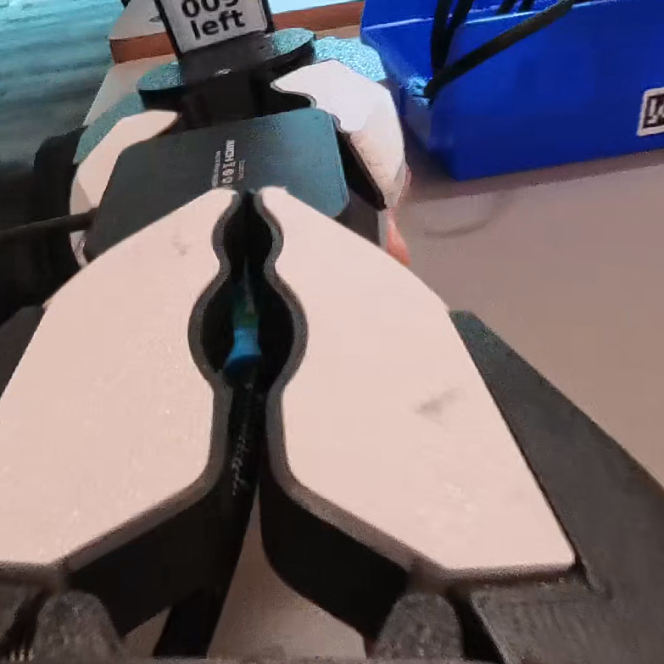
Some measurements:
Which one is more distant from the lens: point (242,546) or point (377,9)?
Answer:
Point (377,9).
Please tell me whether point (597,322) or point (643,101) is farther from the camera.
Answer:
Point (643,101).
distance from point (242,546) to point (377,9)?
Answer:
Approximately 449 mm.
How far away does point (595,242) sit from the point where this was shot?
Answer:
Approximately 374 mm.
